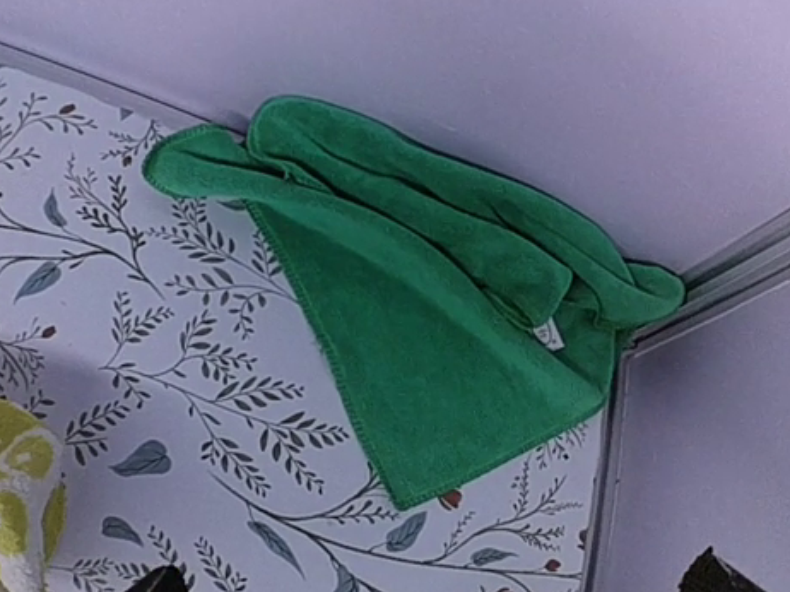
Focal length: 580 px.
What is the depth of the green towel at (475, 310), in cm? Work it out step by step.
True size ≈ 26.5 cm
Opposite edges: (315, 102), (567, 430)
Size in the image = √((567 − 315)² + (430 − 102)²) = 414 px
Distance from the camera = focal length × true size / size in the image = 580 × 26.5 / 414 = 37.1 cm
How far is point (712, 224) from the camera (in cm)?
36.4
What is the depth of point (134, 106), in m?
0.34
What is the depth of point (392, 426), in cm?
33.0
